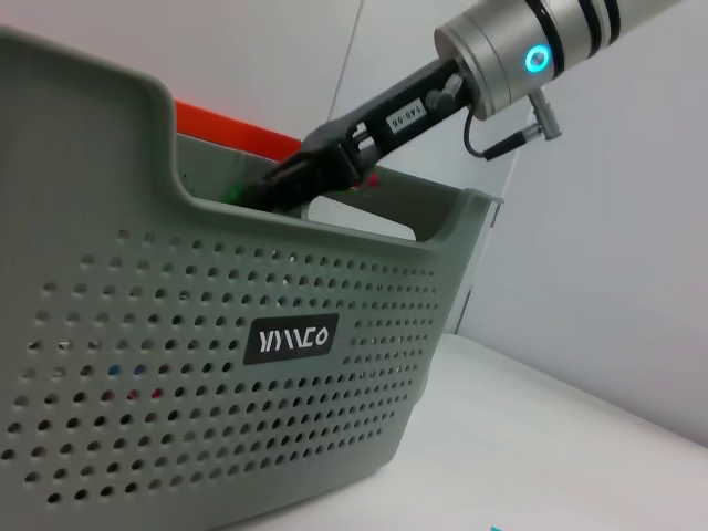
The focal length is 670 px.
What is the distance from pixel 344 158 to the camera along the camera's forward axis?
360 mm

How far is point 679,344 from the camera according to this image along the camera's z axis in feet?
2.651

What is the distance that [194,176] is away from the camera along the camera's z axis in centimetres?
53.0

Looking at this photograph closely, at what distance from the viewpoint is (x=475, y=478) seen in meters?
0.489

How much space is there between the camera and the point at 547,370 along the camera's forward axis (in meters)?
0.899

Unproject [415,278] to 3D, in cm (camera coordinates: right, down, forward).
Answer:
(3.8, 0.5, 37.5)

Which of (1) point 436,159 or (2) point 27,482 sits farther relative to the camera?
(1) point 436,159

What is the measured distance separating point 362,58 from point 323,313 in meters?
0.394

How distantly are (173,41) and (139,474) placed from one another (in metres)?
0.336

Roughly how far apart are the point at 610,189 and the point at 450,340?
281mm

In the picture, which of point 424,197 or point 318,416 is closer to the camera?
point 318,416

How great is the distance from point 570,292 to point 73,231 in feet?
2.515

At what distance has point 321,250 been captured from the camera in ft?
0.996

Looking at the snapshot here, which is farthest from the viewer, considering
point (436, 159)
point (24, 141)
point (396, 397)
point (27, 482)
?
point (436, 159)

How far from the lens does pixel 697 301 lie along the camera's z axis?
798 millimetres

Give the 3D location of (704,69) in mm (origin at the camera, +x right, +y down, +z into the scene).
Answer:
(419, -236, 798)

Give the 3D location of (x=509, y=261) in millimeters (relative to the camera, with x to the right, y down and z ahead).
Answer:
(225, -12, 933)

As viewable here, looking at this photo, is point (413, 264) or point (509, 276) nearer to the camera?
point (413, 264)

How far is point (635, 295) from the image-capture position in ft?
2.747

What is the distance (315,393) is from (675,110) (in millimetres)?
678

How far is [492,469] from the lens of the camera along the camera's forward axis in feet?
1.692

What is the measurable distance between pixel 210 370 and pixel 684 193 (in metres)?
0.711

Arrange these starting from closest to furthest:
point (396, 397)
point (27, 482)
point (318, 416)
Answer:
point (27, 482) < point (318, 416) < point (396, 397)
